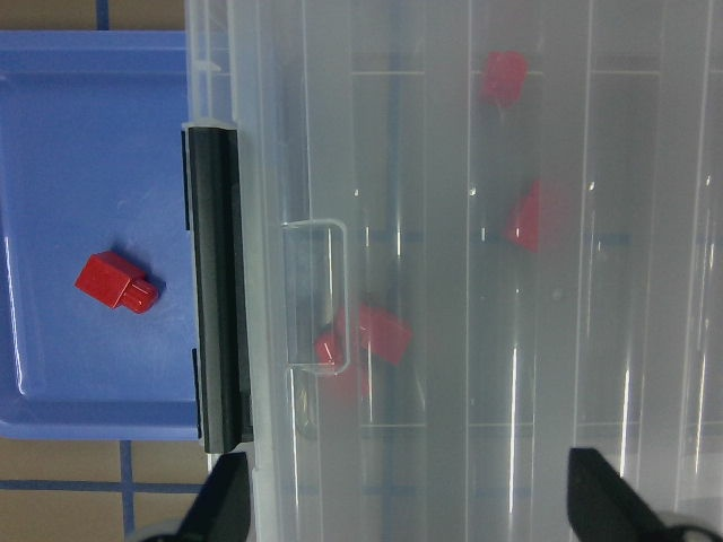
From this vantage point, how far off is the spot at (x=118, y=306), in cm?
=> About 42.7 centimetres
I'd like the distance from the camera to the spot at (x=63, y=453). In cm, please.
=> About 47.2 centimetres
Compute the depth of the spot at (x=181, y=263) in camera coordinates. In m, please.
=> About 0.445 metres
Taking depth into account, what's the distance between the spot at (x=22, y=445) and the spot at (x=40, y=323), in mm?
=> About 117 millimetres
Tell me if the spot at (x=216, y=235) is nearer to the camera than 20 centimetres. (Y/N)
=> N
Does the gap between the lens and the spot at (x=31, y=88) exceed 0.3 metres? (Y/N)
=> Y
